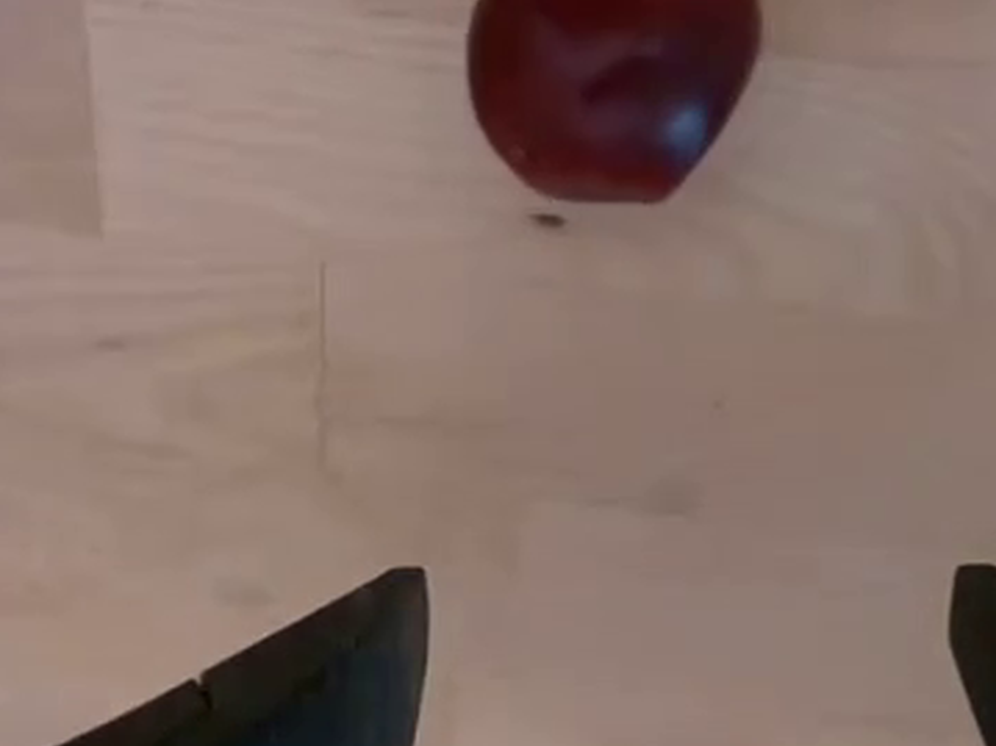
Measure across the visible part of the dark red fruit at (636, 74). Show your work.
True span ≈ 4.6 cm
Endpoints: (467, 74), (750, 74)
Apparent span = 750 − 467 = 283 px
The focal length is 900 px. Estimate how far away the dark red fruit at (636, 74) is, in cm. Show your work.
Depth = focal length × true span ÷ apparent span = 900 × 4.6 ÷ 283 = 14.6 cm
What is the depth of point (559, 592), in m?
0.21
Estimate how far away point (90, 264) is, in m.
0.19
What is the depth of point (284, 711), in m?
0.07
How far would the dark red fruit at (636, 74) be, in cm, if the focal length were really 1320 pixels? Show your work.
Depth = focal length × true span ÷ apparent span = 1320 × 4.6 ÷ 283 = 21.5 cm
